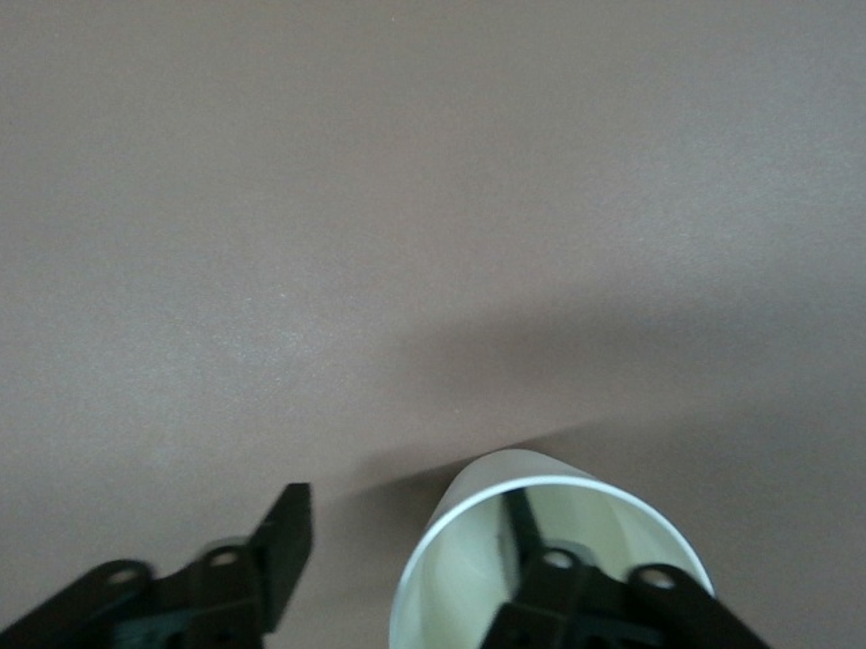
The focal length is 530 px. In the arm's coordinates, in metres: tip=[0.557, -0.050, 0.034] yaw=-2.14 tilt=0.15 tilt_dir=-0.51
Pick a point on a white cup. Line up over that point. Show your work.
White cup: at (452, 588)
Where the gripper would land: (412, 496)
Gap right in the picture ≈ 0.015 m
Gap up in the picture ≈ -0.029 m
Picture right, in the arm's axes = (cos(yaw), sin(yaw)) = (cos(-2.14), sin(-2.14)) = (-0.539, -0.842)
Picture up, in the arm's axes = (-sin(yaw), cos(yaw)) = (0.842, -0.539)
Move = gap right * picture right + gap up * picture up = 0.015 * (-0.539, -0.842) + (-0.029) * (0.842, -0.539) = (-0.033, 0.003) m
Target = tip + move = (0.557, -0.050) + (-0.033, 0.003) = (0.524, -0.047) m
Length of the move = sqrt((-0.033)^2 + 0.003^2) = 0.033 m
Lined up to begin with (within 0.02 m)? 0.033 >= 0.02, so no
